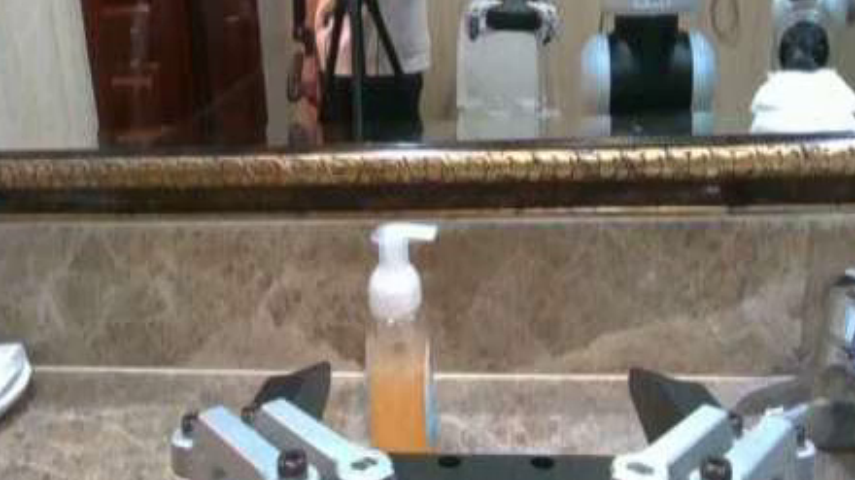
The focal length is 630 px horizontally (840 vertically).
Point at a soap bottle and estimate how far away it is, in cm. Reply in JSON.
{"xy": [399, 352], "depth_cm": 48.2}
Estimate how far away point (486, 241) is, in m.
0.582
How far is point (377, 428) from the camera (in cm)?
48.6
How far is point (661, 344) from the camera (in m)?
0.580
